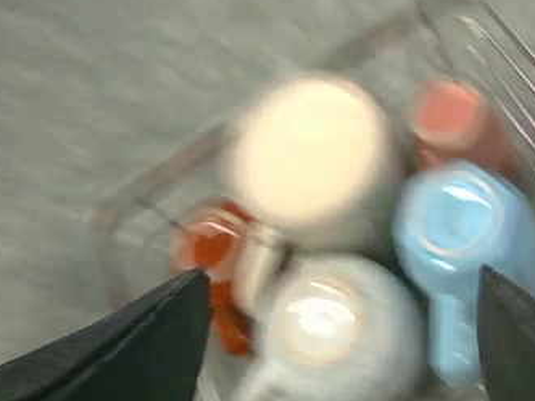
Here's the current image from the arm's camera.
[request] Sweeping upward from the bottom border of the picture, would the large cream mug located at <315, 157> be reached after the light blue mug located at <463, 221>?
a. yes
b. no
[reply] a. yes
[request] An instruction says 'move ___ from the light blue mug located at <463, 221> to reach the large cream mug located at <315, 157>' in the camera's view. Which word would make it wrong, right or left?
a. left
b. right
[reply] b. right
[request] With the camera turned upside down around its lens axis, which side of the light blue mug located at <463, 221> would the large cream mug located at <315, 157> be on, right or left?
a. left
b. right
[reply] b. right
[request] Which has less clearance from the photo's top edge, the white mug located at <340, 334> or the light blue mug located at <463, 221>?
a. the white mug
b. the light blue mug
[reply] b. the light blue mug
